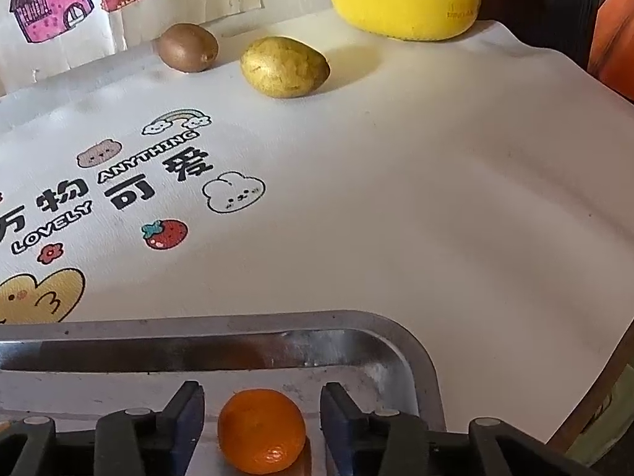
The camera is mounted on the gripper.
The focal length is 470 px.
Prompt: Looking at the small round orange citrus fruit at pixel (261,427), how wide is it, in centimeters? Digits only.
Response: 3.3

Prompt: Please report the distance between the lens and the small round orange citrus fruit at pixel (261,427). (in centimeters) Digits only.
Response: 16.4

